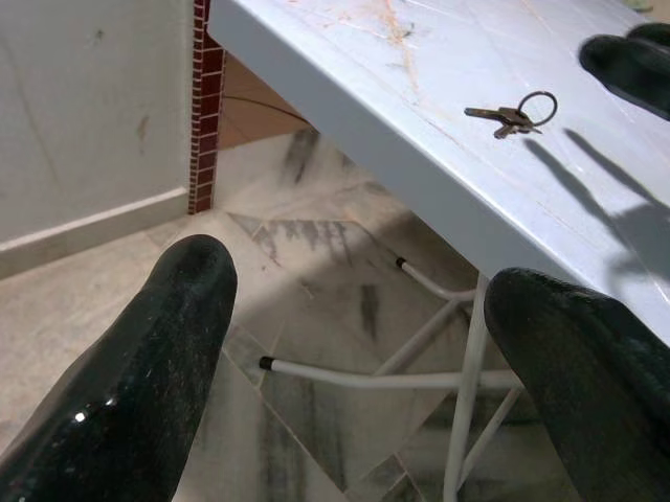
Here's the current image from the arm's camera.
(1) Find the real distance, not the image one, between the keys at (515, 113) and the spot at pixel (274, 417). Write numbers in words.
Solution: twenty-nine inches
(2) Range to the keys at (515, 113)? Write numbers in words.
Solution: thirteen inches
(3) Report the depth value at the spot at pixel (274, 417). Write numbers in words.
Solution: thirty-three inches
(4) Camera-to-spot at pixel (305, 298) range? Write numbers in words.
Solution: forty inches
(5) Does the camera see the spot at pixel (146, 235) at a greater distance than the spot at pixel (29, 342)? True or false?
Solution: true
